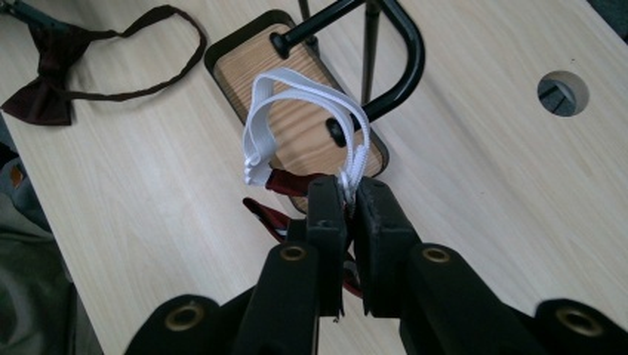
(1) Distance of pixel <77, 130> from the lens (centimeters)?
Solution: Estimated at 35 centimeters.
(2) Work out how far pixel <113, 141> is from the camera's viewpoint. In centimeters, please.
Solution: The camera is 34 centimeters from pixel <113, 141>.
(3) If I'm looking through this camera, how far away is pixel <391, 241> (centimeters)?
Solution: Roughly 7 centimeters from the viewpoint.
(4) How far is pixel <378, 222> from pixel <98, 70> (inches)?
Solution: It comes to 16 inches.
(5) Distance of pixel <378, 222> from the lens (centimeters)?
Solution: 8 centimeters or so.
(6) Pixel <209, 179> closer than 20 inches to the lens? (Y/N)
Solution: Y.
